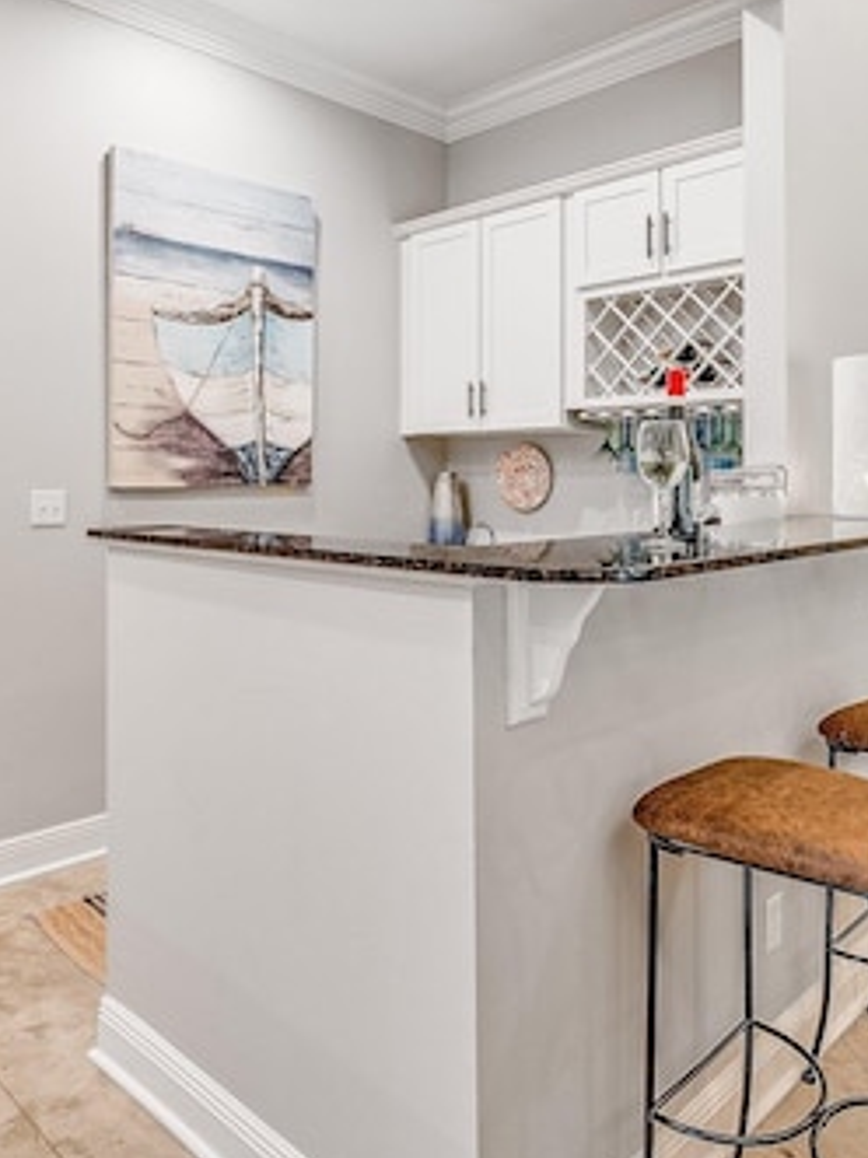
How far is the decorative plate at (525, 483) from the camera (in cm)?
427.0
